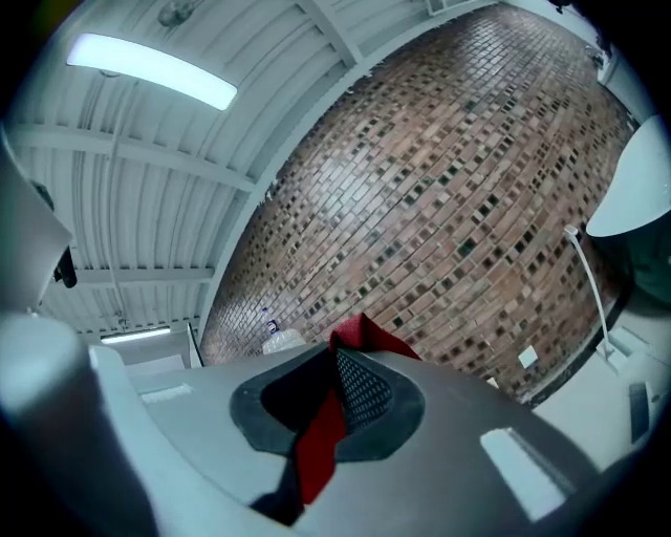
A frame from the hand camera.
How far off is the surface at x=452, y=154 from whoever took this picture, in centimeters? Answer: 60.5 centimeters
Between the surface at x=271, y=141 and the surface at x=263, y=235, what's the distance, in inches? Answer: 40.5 inches
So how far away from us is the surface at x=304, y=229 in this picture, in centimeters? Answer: 107.7 centimeters
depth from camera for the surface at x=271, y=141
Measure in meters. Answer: 1.338 meters
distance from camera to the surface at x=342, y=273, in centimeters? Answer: 92.4 centimeters
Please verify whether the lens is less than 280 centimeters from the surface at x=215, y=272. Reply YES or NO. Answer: YES
